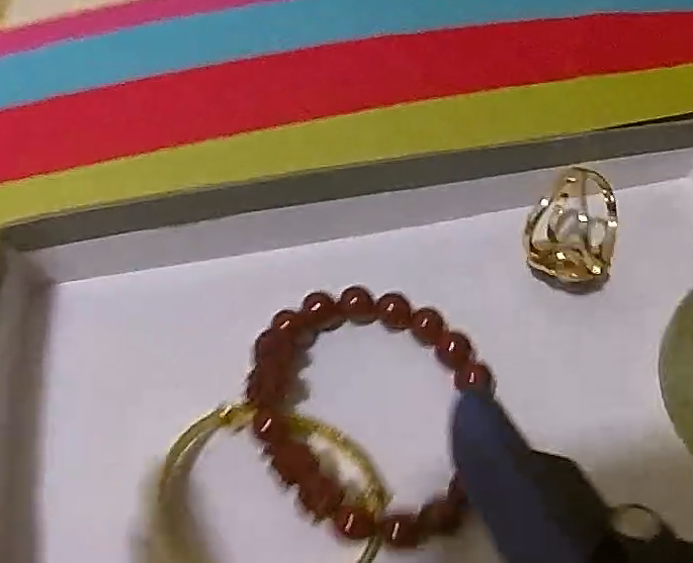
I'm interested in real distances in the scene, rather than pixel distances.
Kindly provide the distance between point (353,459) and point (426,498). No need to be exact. 2 cm
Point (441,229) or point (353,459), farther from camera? Point (441,229)
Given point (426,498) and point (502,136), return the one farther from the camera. Point (502,136)
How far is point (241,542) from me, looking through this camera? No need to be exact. 15 cm
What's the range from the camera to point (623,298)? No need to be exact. 21 cm
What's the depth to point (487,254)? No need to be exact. 22 cm
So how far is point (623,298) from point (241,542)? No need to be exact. 15 cm
